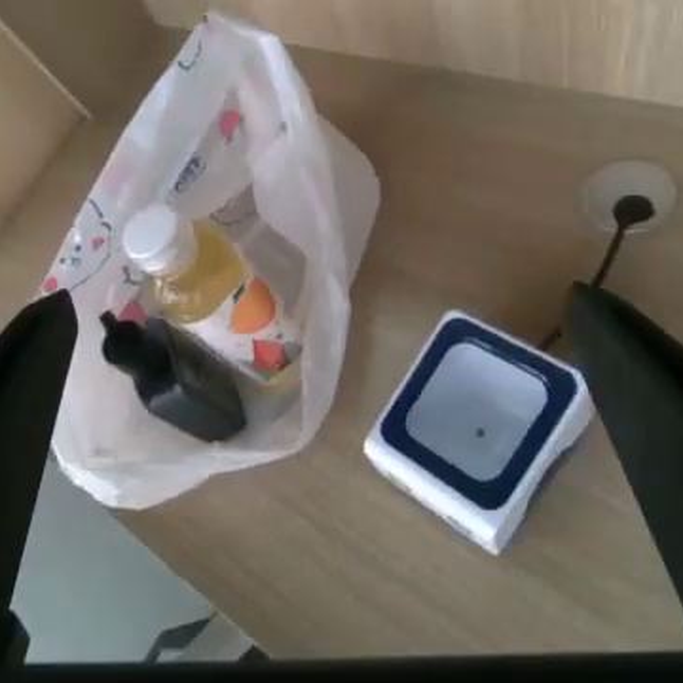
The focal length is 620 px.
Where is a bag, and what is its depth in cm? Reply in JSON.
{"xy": [228, 152], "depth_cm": 51.1}
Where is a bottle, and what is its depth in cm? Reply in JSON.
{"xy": [217, 300], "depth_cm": 39.0}
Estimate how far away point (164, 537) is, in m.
0.477
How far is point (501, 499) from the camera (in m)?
0.338
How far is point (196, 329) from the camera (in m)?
0.406
